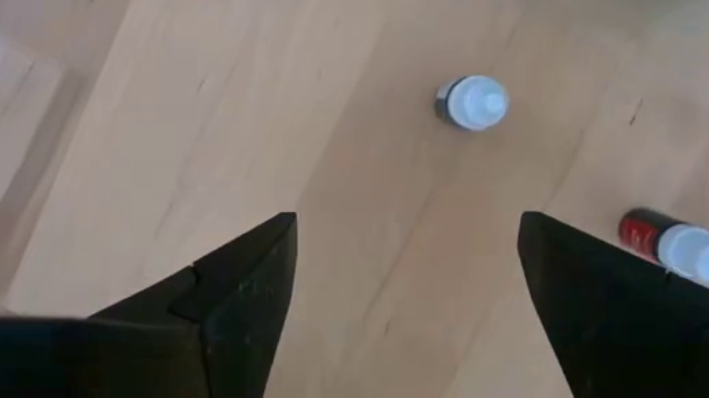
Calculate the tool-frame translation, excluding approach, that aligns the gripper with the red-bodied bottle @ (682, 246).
Move 10.7 cm right and 2.9 cm down.
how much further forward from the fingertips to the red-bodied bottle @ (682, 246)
About 4.1 cm.
